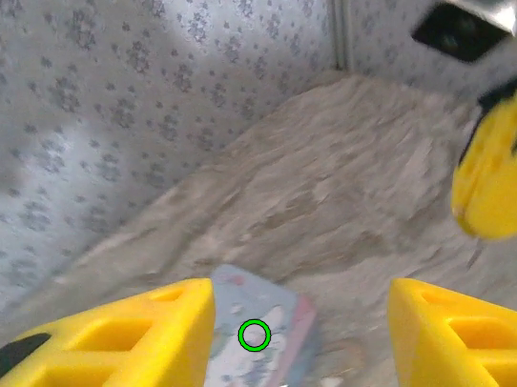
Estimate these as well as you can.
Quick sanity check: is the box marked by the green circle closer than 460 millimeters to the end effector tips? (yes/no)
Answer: yes
